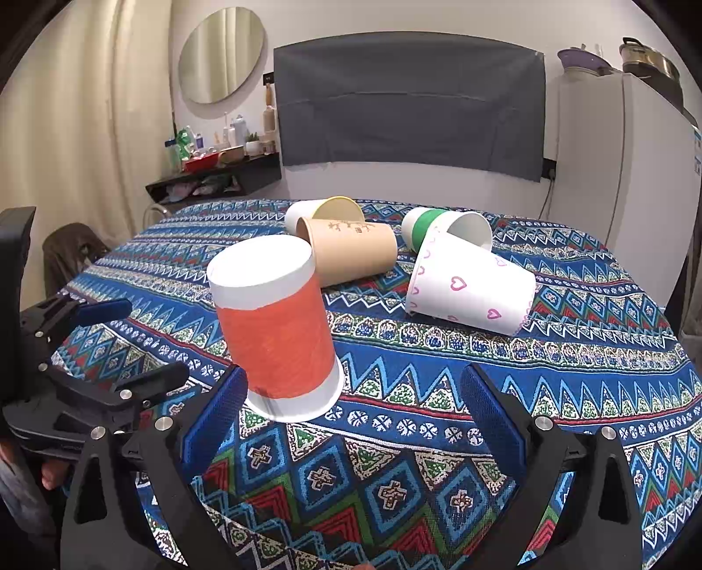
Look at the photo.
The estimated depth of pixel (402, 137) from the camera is 36.8 in.
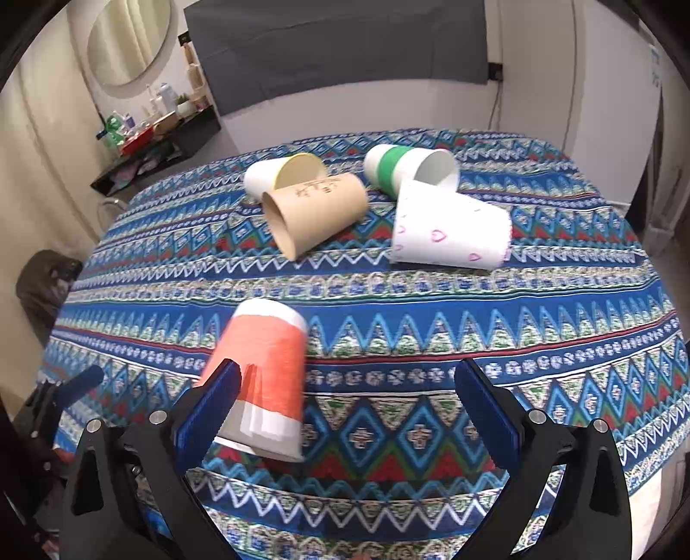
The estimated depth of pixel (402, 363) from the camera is 7.0 in.
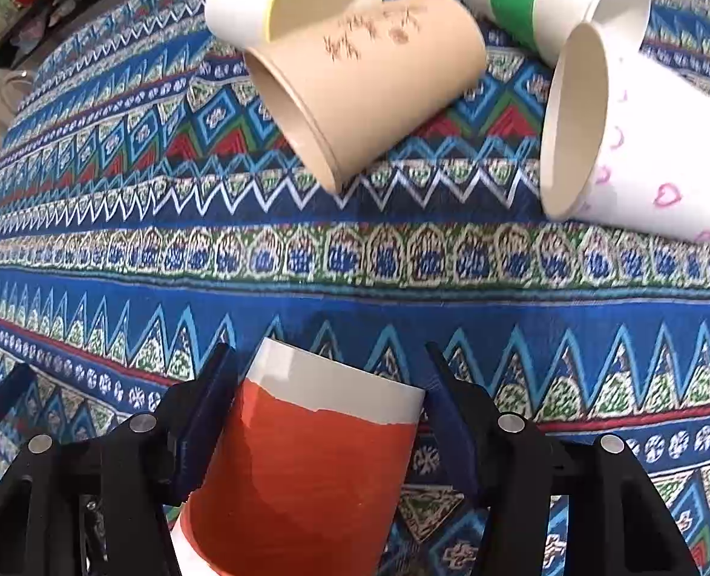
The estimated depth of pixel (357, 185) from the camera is 6.3 in.
